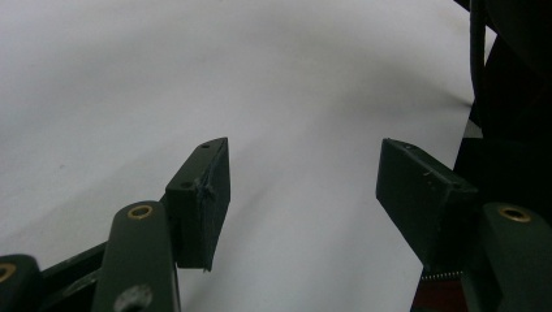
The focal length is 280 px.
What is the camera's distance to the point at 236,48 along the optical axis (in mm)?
223

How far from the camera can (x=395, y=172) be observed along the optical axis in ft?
0.314

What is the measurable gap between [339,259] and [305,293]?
2.9 cm

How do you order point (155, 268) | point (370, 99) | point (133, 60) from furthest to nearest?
point (370, 99)
point (133, 60)
point (155, 268)

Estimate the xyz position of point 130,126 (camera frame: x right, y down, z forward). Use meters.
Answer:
(-0.081, -0.016, 0.157)

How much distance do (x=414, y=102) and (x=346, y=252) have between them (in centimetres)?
18.2

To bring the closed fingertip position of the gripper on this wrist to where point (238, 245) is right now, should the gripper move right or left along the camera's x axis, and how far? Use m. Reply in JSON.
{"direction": "left", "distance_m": 0.029}

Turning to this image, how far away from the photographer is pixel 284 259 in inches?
5.86

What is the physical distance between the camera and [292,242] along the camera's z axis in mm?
155

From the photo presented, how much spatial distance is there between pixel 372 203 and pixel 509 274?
14.1 centimetres

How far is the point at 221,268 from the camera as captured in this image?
135 mm

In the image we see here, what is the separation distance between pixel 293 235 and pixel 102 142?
0.114m

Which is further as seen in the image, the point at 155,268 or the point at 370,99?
the point at 370,99

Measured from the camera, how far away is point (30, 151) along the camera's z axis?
0.133m

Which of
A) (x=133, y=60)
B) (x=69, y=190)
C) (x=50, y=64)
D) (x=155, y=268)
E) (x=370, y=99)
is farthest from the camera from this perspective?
(x=370, y=99)

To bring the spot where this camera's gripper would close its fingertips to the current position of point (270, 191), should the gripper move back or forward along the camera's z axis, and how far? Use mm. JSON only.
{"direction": "forward", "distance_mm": 55}

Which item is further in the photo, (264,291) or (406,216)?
(264,291)

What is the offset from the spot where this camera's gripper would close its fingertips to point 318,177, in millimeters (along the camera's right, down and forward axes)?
(18, 8, 72)

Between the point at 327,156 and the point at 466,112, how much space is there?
0.203 metres

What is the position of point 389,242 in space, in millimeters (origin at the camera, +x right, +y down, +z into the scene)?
(73, 55, 178)

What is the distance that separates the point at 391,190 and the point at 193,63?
16.1 cm

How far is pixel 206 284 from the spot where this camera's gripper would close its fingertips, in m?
0.070

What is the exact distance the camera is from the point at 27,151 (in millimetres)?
132

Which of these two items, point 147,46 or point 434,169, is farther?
point 147,46

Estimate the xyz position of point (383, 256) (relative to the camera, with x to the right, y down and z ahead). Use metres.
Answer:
(0.066, 0.062, 0.171)

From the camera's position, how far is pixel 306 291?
0.144 metres

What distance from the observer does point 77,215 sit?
0.413 ft
